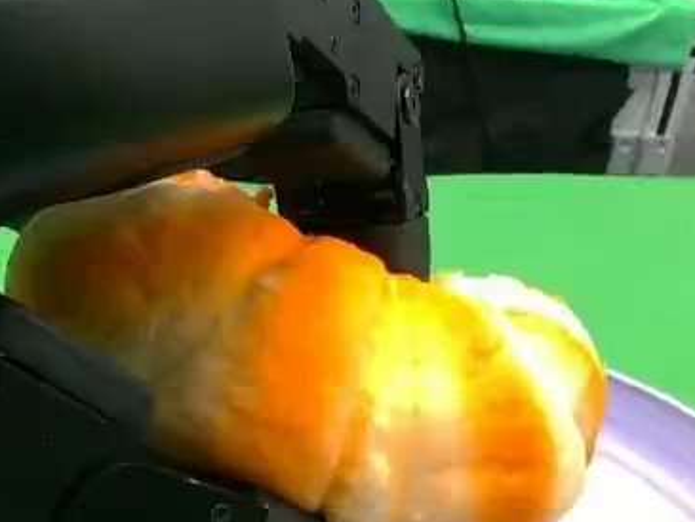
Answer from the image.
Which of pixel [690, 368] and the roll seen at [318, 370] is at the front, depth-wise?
The roll seen at [318, 370]
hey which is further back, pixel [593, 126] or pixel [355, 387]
Pixel [593, 126]
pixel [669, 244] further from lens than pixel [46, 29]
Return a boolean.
True
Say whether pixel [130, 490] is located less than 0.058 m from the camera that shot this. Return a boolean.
False
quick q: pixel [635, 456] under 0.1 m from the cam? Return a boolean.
False
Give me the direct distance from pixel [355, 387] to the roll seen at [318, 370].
0.007 m
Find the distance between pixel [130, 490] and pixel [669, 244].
0.407 m
